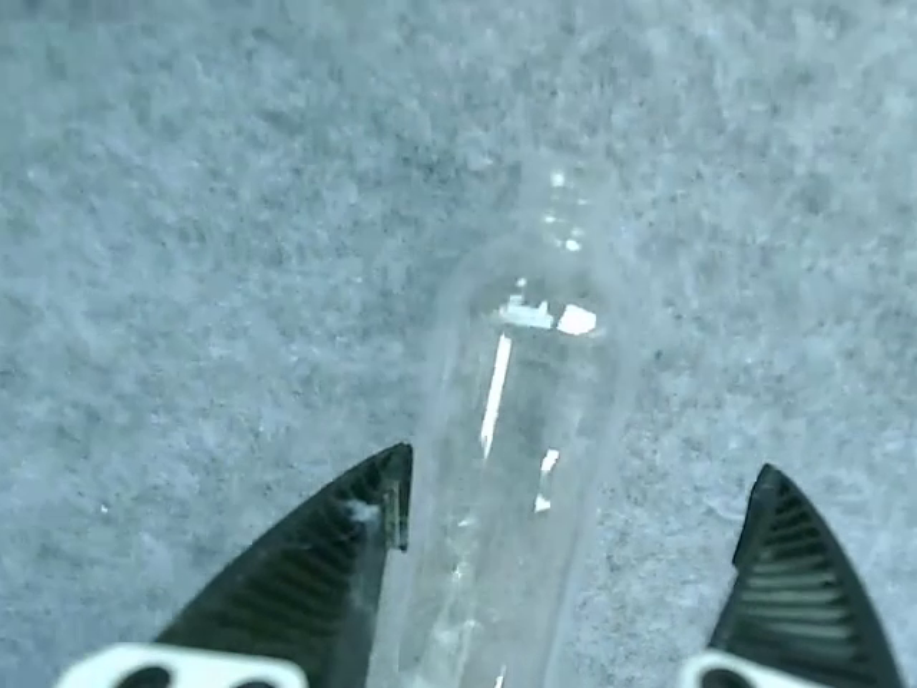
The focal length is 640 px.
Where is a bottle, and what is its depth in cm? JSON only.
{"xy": [533, 361], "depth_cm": 15.1}
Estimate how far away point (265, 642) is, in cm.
8.0
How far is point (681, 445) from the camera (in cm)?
15.9
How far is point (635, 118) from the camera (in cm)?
13.3
